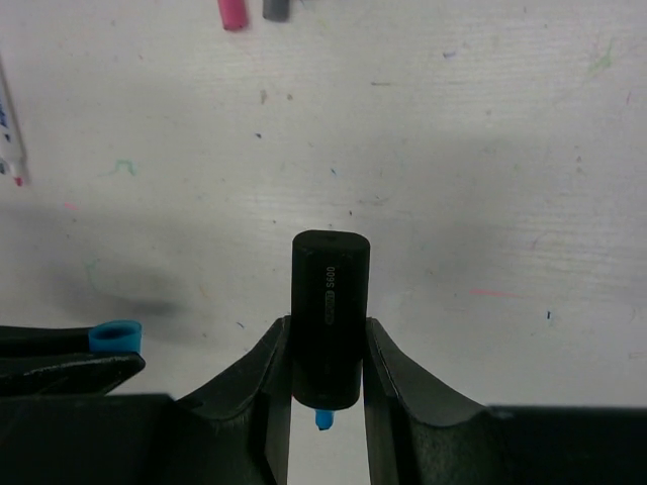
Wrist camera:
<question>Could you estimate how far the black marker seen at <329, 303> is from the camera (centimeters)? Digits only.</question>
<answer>12.9</answer>
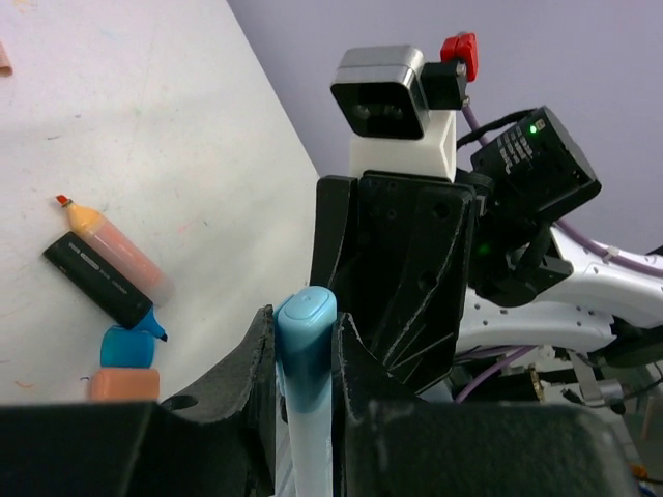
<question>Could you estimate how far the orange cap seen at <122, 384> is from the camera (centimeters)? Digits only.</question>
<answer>25.0</answer>
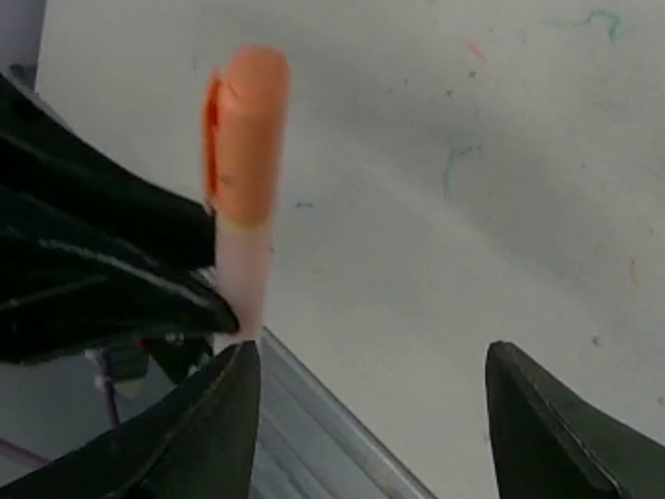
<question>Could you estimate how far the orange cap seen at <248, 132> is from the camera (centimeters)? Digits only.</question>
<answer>16.3</answer>
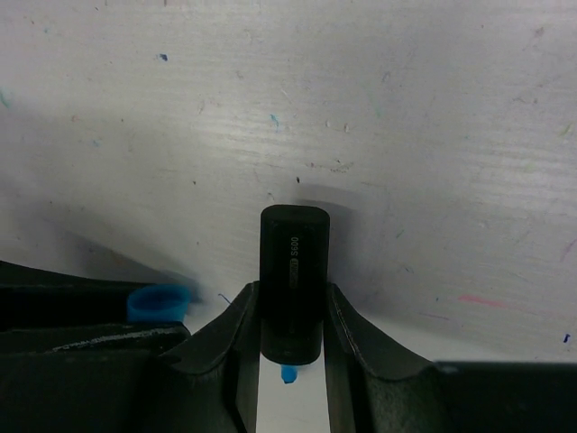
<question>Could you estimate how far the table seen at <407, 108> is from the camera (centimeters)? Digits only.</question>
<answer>11.0</answer>
